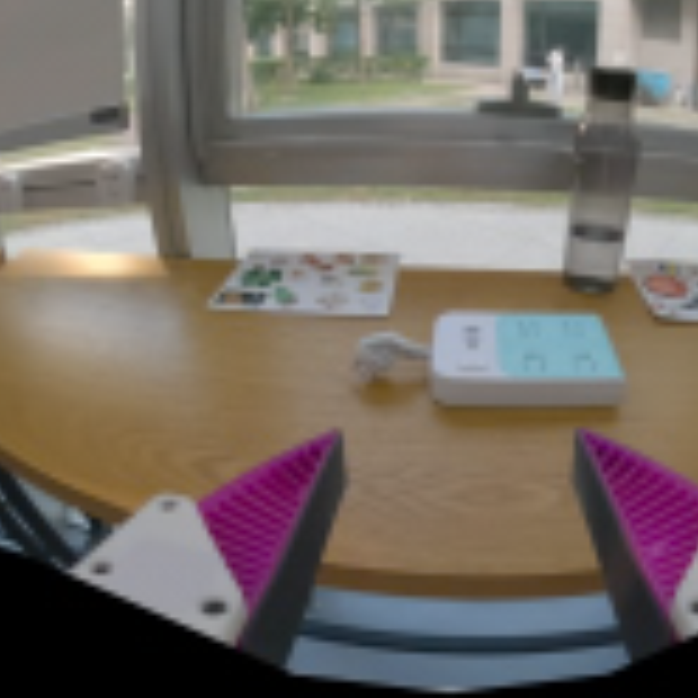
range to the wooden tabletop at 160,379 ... 0.442 m
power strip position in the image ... 531,357
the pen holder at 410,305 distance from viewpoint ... no pen holder in view
